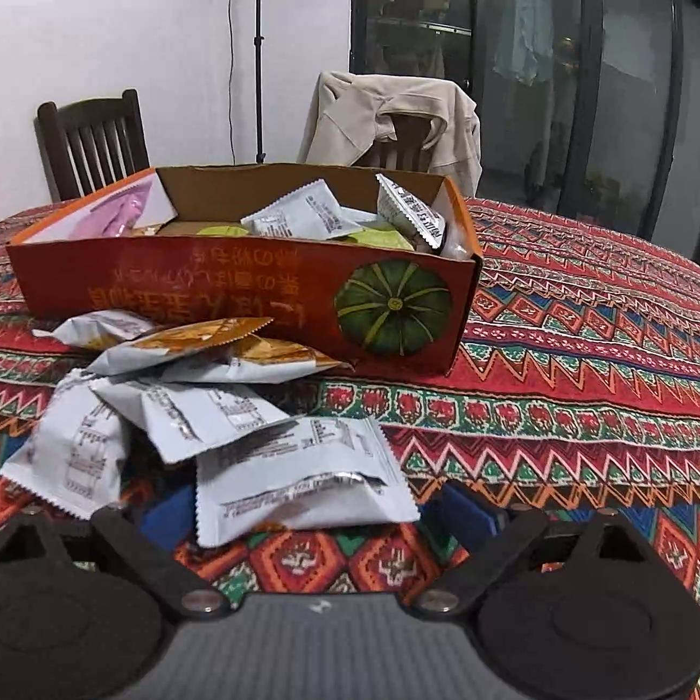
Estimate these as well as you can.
If this image were projected onto a thin translucent screen, which side of the pink packet at pixel [110, 217] would the white packet at pixel [313, 472] seem to be on, right or left, to someone standing beside the projector? Return JSON.
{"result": "right"}

If a card slides sideways across the lens and the white packet at pixel [313, 472] is still visible after the pink packet at pixel [110, 217] is hidden, which side did the card come from, left or right? Return JSON.
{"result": "left"}

